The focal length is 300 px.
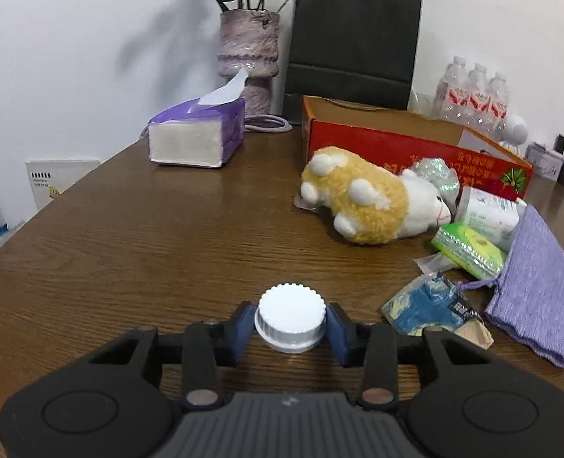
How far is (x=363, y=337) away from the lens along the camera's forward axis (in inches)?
3.95

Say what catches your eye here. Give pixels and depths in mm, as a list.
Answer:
- counter (133, 248): 216 mm

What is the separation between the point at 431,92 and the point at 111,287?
0.75 metres

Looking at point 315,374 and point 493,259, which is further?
point 493,259

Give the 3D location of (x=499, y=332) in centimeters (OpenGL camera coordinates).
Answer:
(15.1, -7.1, -16.0)

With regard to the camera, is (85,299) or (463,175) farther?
(463,175)

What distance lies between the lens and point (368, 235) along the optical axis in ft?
0.72

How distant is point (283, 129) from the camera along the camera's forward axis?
52.3 cm

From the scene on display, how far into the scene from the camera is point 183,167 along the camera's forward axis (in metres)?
0.36

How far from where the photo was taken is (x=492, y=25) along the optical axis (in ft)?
1.57

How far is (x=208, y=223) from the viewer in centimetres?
25.3

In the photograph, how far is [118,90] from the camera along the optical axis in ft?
2.25

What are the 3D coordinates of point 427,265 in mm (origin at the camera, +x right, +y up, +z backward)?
(111, -27, -211)

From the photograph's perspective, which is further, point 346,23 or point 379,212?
point 346,23

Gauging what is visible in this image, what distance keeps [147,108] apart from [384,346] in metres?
0.83

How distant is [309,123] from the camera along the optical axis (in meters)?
0.32

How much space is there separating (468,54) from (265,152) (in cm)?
58.9

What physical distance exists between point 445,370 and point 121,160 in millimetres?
440
